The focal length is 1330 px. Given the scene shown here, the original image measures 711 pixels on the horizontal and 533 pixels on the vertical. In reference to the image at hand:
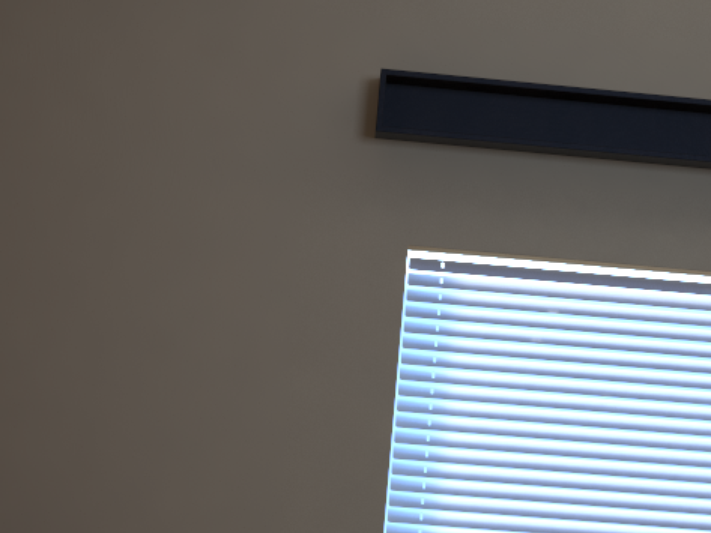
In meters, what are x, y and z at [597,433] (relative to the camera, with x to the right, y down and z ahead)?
(0.93, 0.64, 5.06)

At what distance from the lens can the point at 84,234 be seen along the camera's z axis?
4.71m

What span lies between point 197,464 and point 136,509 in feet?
0.87

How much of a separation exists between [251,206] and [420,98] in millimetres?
703

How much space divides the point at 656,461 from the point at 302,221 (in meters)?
1.64

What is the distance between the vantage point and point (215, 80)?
472 centimetres

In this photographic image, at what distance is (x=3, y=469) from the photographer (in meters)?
4.69

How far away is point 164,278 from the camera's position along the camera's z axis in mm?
4703

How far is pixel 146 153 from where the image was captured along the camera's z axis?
4.71 meters

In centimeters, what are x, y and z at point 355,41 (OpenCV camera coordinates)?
(0, -79, 472)

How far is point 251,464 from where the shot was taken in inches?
185

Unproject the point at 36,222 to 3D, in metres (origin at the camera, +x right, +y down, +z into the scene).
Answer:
(-1.10, -0.15, 4.71)

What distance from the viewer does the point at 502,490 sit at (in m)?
5.05

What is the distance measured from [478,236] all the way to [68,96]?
1513mm

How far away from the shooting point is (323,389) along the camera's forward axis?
185 inches

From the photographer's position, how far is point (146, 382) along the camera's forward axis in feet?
15.4

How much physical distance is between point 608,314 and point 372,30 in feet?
4.59

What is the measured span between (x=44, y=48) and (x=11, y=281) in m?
0.82
